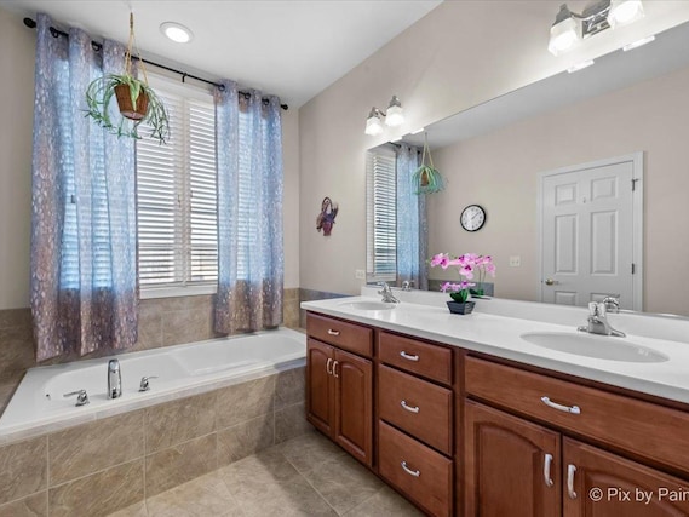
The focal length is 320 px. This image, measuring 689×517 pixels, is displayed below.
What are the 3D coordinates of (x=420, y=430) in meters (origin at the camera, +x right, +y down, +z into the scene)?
(0.33, 0.74, 1.37)

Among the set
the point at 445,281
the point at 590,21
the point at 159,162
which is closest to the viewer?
the point at 590,21

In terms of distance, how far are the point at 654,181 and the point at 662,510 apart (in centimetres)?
103

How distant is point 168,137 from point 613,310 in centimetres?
293

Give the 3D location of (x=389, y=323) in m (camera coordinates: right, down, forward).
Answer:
(0.21, 0.31, 1.49)

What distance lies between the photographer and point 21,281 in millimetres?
1979

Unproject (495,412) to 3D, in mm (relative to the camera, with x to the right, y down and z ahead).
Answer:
(525, 535, 1105)

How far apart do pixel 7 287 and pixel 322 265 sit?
6.95 feet

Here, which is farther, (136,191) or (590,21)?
(136,191)

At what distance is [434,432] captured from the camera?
1.31 metres

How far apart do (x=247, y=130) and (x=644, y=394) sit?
293cm

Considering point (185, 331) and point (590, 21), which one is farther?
point (185, 331)

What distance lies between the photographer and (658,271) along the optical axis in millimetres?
1171

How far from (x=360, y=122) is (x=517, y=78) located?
4.02 feet

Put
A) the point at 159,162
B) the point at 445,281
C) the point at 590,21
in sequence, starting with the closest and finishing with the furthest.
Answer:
the point at 590,21
the point at 445,281
the point at 159,162

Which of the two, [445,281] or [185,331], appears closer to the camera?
[445,281]

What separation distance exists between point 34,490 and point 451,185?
2.44 m

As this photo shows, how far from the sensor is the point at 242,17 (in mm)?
1975

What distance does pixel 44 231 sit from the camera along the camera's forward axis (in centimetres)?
191

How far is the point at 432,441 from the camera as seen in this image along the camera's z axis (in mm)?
1320

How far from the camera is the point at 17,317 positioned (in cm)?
196

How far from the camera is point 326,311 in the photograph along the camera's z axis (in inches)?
75.0

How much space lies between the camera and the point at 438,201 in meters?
1.93
